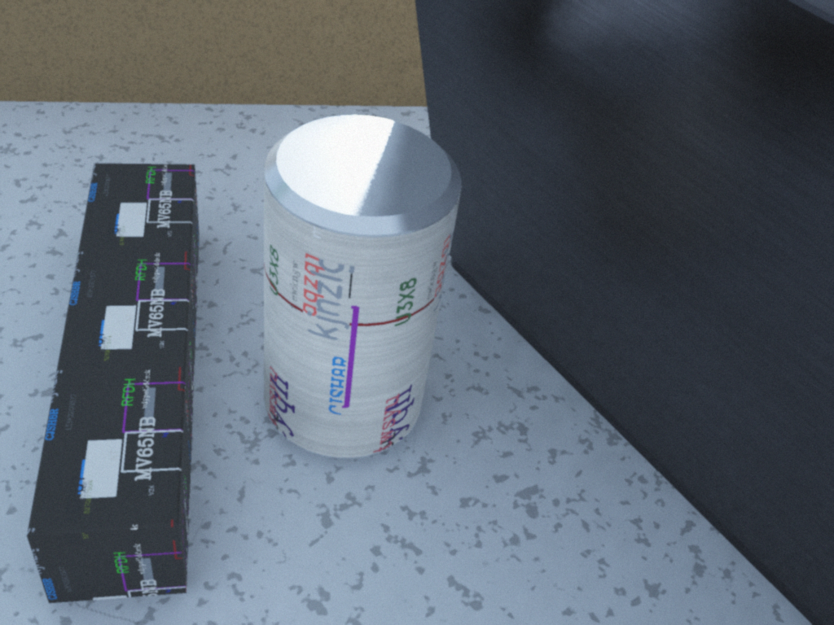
Operator: Distance of the can at [353, 280] from the lens?
A. 291 mm B. 108 mm C. 177 mm
Robot: A
Operator: Work out how far the can at [353, 280] is from the box at [123, 395].
A. 27 mm B. 95 mm C. 51 mm
Robot: B
Operator: Find the distance between the box at [123, 395] and the camera.
A. 915 mm B. 539 mm C. 187 mm D. 318 mm
Robot: D
